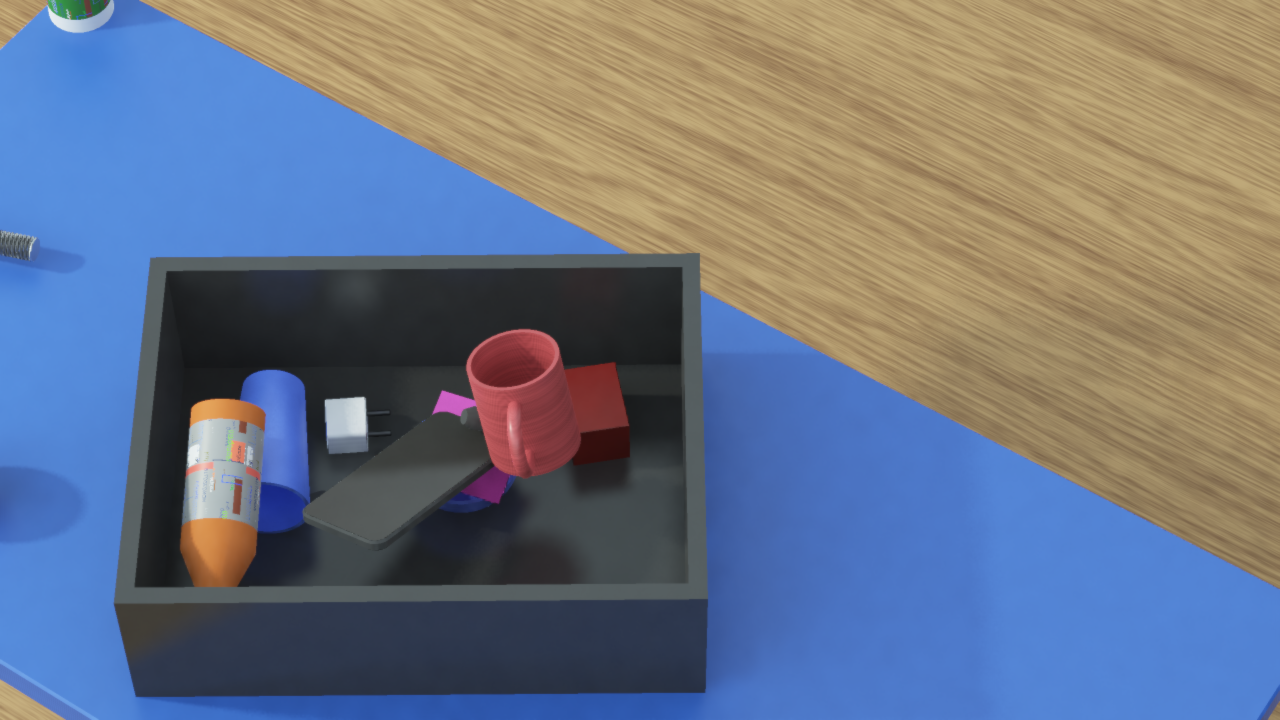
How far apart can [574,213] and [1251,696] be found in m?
1.315

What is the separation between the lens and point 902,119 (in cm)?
355.0

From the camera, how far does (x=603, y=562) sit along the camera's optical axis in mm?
2385

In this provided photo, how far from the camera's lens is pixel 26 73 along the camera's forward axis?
267.8 centimetres

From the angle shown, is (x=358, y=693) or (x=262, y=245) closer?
(x=358, y=693)

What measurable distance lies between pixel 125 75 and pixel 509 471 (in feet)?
1.870

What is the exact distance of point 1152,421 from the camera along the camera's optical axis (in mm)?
3306

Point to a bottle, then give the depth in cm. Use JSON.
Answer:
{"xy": [222, 491], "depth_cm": 229.4}

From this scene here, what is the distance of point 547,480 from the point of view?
242.9 centimetres

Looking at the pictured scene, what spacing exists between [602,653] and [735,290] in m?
1.168

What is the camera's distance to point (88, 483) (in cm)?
243.2

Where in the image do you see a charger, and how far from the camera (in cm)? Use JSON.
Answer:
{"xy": [350, 425], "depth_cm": 242.9}

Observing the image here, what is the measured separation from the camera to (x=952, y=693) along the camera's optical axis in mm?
2321

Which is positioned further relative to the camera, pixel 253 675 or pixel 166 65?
pixel 166 65

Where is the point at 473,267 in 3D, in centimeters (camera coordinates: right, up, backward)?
(-12.1, 6.7, -240.1)

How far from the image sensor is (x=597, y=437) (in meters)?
2.414

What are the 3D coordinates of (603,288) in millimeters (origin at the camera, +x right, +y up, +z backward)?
(-27, 52, -2420)

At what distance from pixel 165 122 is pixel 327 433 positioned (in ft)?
1.186

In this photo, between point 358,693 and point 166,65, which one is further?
point 166,65
